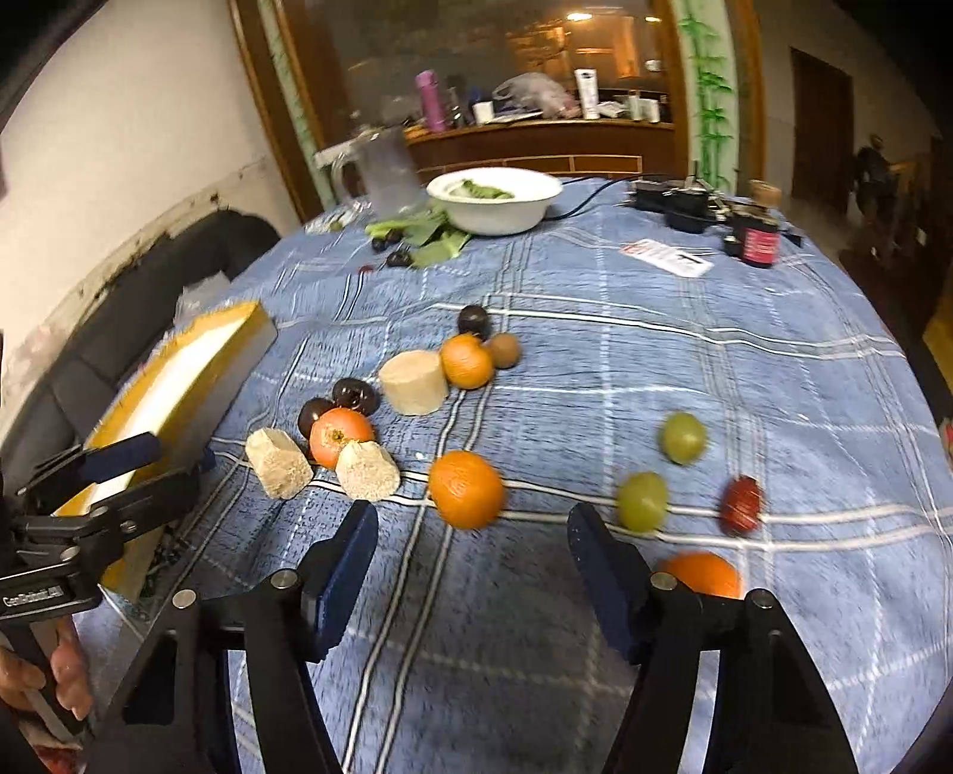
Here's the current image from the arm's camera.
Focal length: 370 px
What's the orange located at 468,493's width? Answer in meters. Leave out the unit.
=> 0.029
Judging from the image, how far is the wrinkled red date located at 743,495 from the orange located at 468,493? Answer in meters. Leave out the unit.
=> 0.123
